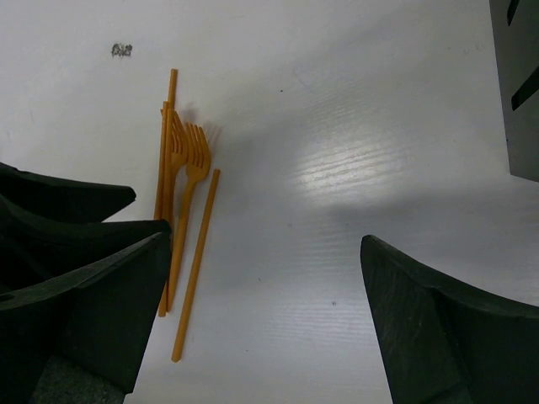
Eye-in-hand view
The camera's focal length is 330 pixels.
Question: Robot, how far are your fingertips from the fork at (199,160)?
(A) 28.9 centimetres
(B) 14.3 centimetres
(C) 117.4 centimetres
(D) 58.2 centimetres
Answer: B

